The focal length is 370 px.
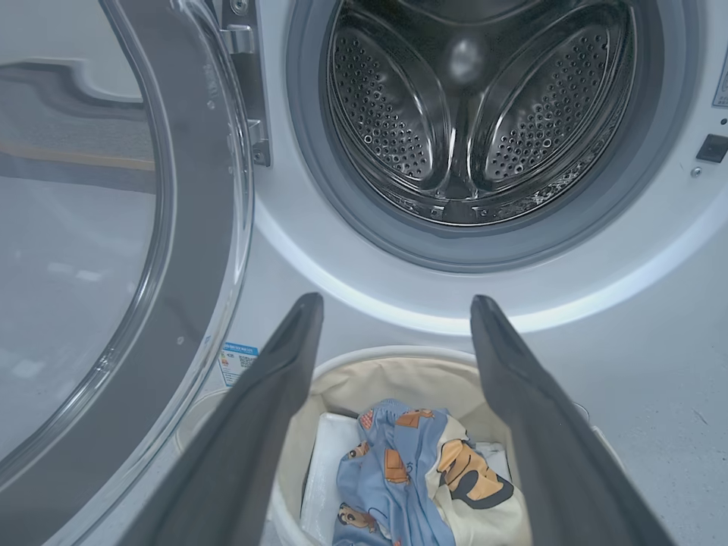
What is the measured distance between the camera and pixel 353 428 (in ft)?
1.58

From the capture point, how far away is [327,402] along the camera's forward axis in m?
0.48

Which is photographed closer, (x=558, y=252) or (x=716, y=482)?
(x=558, y=252)

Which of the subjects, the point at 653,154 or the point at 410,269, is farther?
the point at 410,269

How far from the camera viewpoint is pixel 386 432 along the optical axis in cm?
40.6

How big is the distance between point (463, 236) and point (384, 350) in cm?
17.2

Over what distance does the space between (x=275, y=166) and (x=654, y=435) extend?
728mm

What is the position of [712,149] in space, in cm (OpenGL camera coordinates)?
(29.3, 10.5, -27.2)

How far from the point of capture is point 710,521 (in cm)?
47.6

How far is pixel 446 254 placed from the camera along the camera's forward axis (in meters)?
0.40

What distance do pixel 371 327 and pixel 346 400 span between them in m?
0.10

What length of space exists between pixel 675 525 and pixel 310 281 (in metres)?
0.61

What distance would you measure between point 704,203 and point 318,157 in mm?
363

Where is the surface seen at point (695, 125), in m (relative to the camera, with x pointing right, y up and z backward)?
(0.271, 0.121, -0.266)

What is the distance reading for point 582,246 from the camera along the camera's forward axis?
0.36m

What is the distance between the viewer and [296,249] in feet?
1.42

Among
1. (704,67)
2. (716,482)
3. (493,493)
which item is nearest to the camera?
(704,67)

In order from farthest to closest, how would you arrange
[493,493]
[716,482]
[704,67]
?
[716,482] > [493,493] > [704,67]

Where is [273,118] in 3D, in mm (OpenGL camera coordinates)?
(-81, 139, -344)

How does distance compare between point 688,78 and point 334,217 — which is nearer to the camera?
point 688,78

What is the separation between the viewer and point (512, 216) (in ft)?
1.27

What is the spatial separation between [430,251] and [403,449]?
20.4 cm

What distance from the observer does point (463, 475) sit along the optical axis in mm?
353
